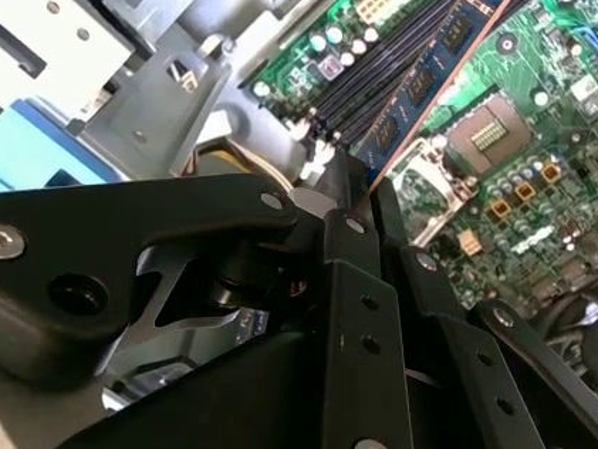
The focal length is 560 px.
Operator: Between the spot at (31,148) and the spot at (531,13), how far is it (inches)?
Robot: about 9.9 in
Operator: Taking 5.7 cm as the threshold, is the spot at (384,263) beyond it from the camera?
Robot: yes
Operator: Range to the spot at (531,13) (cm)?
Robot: about 28.9 cm
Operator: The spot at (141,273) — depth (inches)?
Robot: about 3.5 in
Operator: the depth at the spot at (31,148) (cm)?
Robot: about 17.5 cm
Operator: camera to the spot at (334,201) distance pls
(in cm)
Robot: about 13.6 cm
